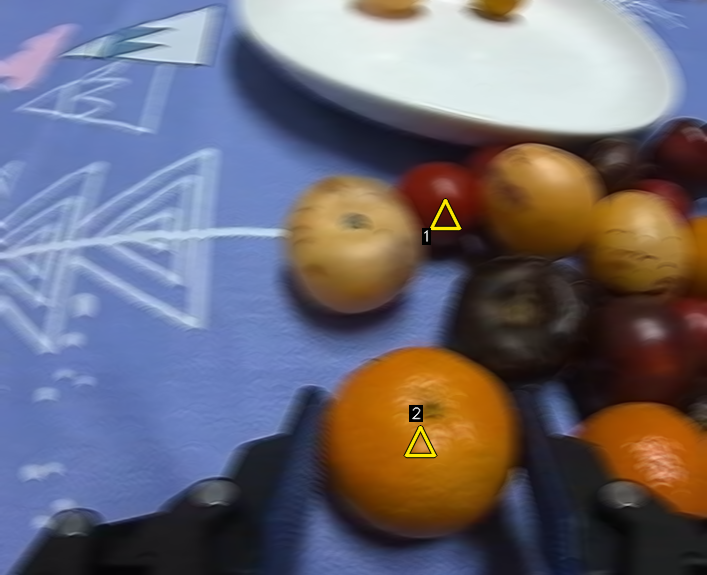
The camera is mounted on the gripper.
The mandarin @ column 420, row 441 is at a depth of 3.8 inches.
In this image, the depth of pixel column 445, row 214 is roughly 6.3 inches.
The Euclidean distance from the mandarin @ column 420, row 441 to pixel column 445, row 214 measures 3.4 inches.
